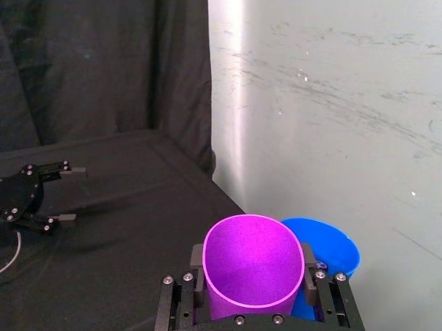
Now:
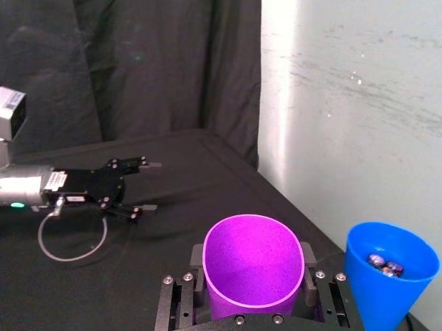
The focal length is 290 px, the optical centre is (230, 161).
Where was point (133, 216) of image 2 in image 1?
[46, 228]
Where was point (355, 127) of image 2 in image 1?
[303, 124]
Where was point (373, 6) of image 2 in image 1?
[314, 3]
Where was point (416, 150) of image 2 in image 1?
[359, 146]
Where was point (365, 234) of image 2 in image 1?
hidden
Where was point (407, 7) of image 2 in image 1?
[345, 4]
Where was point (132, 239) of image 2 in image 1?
[57, 253]
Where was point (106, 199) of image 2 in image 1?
[14, 210]
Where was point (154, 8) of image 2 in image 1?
[90, 1]
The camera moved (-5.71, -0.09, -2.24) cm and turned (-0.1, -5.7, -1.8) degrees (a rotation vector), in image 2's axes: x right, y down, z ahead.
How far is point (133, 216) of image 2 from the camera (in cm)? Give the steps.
In image 1: (46, 228)
Lens distortion: small
Corrected for the turn = (46, 228) rotated by (0.1, 5.7, 1.8) degrees = (82, 219)
Disparity in x = 82 - 133 = -51 px
Pixels from centre = 82 - 230 = -148 px
Depth = (focal length * move right - pixels from centre * move ahead) / disparity = (290 * (-5.71) - (-148) * (-2.24)) / (-51) = (-1655.9 - 331.52) / (-51) = -1987.42 / (-51) = 39.0 cm
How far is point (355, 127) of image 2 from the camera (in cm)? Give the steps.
In image 1: (303, 124)
Lens distortion: small
Corrected for the turn = (303, 124) rotated by (0.1, 5.7, 1.8) degrees = (336, 125)
Disparity in x = 336 - 355 = -19 px
Pixels from centre = 336 - 230 = 106 px
Depth = (focal length * move right - pixels from centre * move ahead) / disparity = (290 * (-5.71) - 106 * (-2.24)) / (-19) = (-1655.9 - (-237.44)) / (-19) = -1418.46 / (-19) = 74.7 cm
